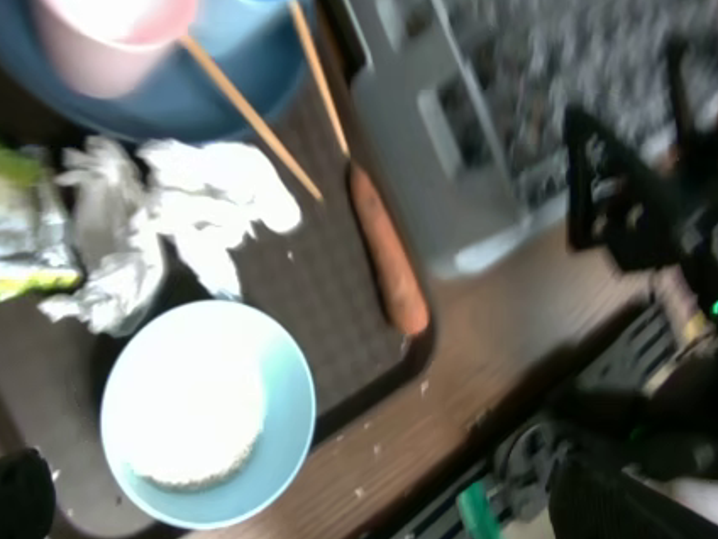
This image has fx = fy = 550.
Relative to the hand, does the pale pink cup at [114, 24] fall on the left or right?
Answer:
Left
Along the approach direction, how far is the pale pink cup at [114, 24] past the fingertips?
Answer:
Approx. 21.6 centimetres
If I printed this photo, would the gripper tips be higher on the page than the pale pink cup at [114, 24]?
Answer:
No
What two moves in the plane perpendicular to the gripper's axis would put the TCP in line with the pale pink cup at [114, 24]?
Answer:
8.8 centimetres to the left and 7.0 centimetres up
